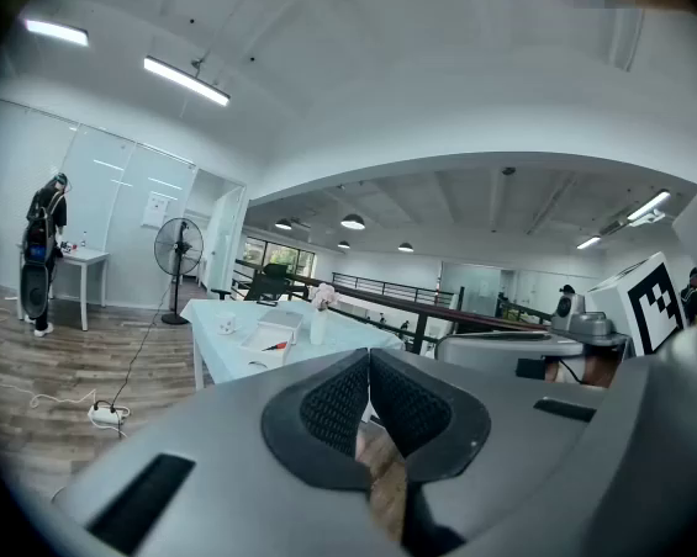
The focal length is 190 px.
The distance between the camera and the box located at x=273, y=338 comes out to 84 centimeters.
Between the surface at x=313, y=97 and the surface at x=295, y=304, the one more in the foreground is the surface at x=295, y=304.
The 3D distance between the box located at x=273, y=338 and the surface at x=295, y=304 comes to 81 centimeters.
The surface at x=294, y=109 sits 232 centimeters from the camera.
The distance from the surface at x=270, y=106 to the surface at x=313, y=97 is 73 centimeters.
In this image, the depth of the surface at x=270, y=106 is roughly 223 centimeters.
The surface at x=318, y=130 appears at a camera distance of 224 centimeters.
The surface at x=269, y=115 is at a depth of 243 centimeters.
